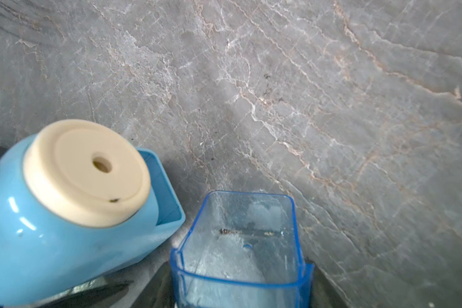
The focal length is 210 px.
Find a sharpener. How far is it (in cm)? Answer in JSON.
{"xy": [48, 225], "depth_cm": 7.2}
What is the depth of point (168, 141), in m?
0.17
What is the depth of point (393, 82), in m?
0.13
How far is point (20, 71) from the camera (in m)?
0.25
